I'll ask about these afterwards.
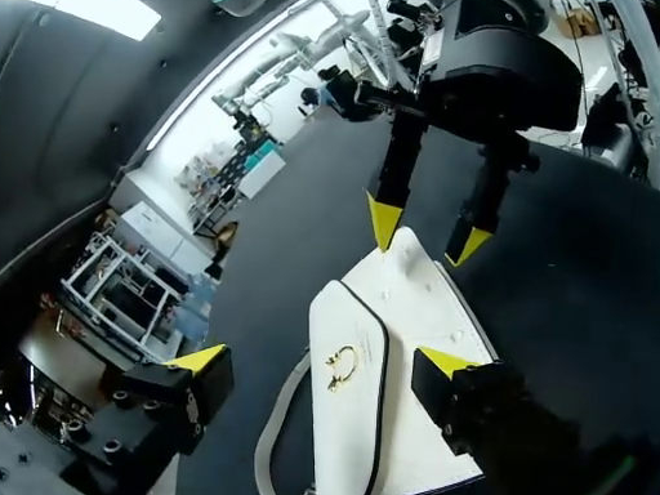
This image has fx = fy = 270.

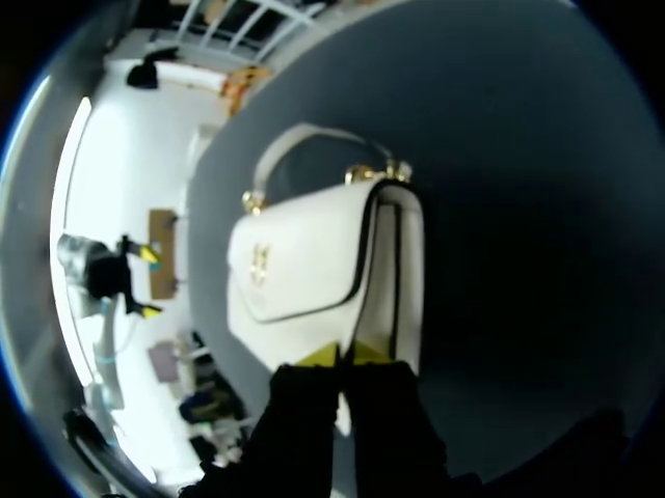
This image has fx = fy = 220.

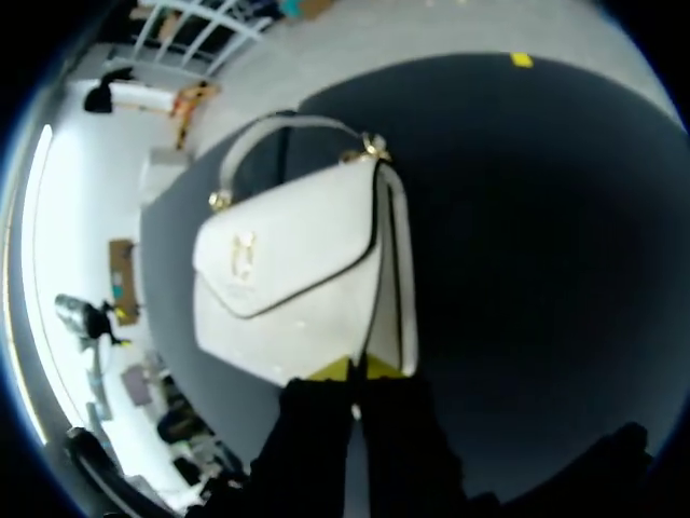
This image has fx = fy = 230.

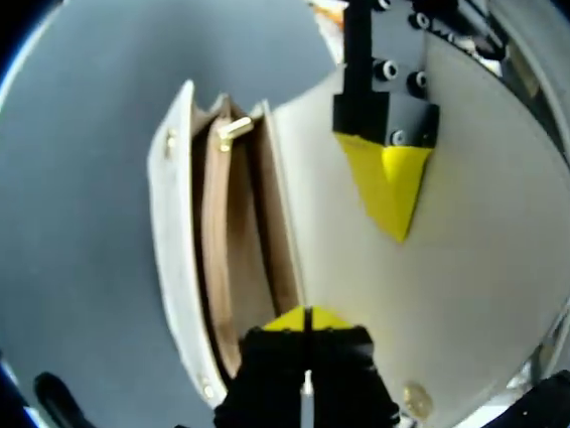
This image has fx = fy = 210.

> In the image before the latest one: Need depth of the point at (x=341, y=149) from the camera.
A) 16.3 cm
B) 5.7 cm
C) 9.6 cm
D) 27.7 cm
A)
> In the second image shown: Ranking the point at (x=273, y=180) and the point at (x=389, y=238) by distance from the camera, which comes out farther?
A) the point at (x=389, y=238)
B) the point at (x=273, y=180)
B)
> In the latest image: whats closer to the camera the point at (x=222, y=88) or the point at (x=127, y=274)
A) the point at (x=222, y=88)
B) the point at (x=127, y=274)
B)
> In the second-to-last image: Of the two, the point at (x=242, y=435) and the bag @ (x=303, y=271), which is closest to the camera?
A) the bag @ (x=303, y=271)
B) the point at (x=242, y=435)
A)
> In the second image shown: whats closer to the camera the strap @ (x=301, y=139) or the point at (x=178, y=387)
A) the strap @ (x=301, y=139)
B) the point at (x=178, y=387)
A)
